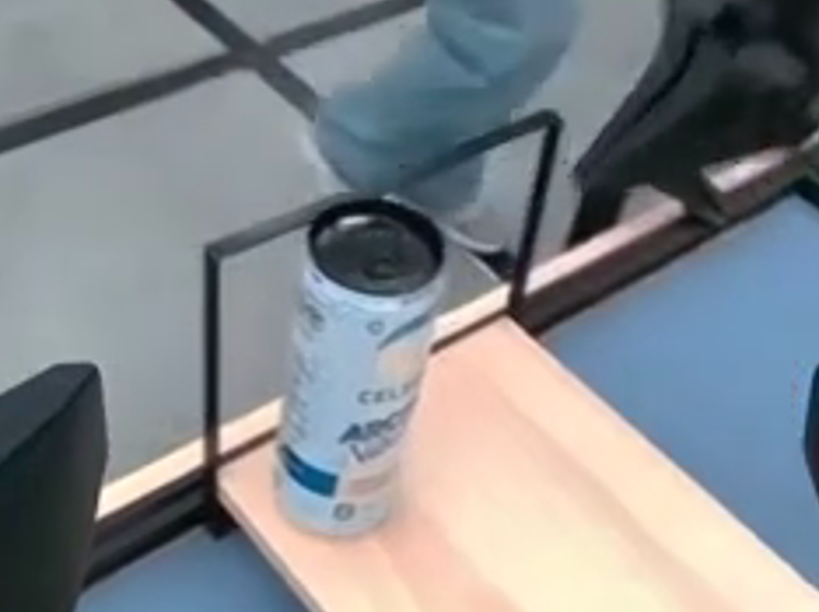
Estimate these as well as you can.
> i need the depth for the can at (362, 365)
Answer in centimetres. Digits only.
43.9
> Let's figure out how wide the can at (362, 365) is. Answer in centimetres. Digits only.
5.4
